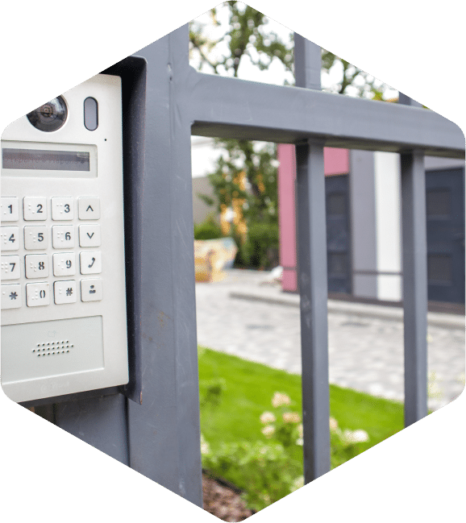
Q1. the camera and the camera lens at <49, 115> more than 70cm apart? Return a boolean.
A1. false

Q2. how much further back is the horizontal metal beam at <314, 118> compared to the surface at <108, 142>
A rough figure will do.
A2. The horizontal metal beam at <314, 118> is farther by 13cm.

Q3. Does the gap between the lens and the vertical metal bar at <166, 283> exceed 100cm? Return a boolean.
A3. false

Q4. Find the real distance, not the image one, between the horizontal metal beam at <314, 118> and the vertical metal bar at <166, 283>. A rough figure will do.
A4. 22cm or so.

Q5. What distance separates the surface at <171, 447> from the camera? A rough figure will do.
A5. Estimated at 63cm.

